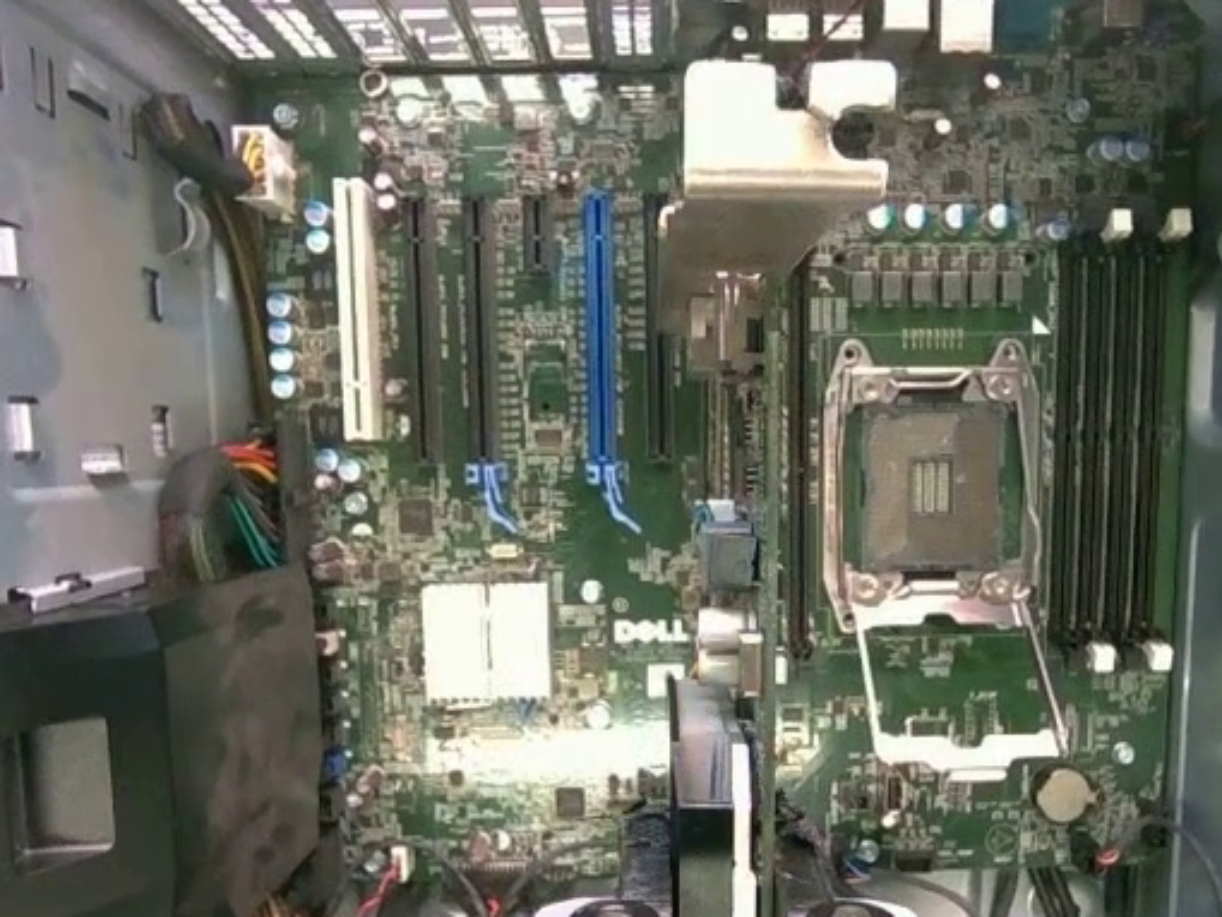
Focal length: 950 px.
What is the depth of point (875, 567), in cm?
33.5
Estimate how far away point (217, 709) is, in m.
0.25
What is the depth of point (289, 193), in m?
0.31
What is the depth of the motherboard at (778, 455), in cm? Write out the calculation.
Physical span: about 30.3 cm
Edge pixels: (315, 480), (1181, 435)
Span in the image = sqrt((1181 - 315)^2 + (480 - 435)^2) = 867 px
Depth = focal length * physical span / span in the image = 950 * 30.3 / 867 = 33.2 cm
